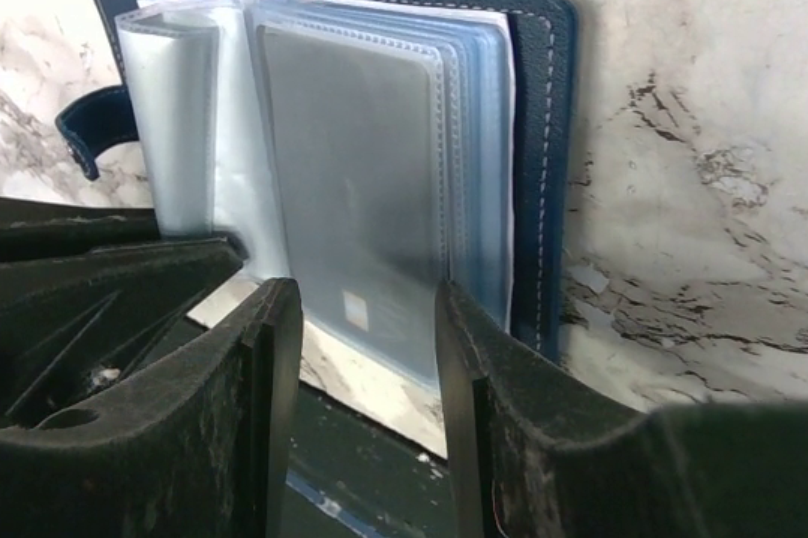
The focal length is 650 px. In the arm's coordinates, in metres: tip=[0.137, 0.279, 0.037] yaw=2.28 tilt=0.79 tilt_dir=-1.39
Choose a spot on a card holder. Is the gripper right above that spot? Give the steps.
Card holder: pixel (96, 122)
Spot straight below the gripper: (410, 264)
Error right in the image ≈ -0.114 m
Error up in the image ≈ 0.016 m
Image right, in the arm's axes = (cos(yaw), sin(yaw)) = (cos(2.28), sin(2.28)) = (-0.651, 0.759)
Image up, in the arm's axes = (-sin(yaw), cos(yaw)) = (-0.759, -0.651)
Move = error right * image right + error up * image up = -0.114 * (-0.651, 0.759) + 0.016 * (-0.759, -0.651) = (0.062, -0.097) m
New position = tip + move = (0.137, 0.279) + (0.062, -0.097) = (0.199, 0.182) m
Length of the move = sqrt(0.062^2 + (-0.097)^2) = 0.115 m
Lined up (within 0.02 m)? 0.115 >= 0.02, so no
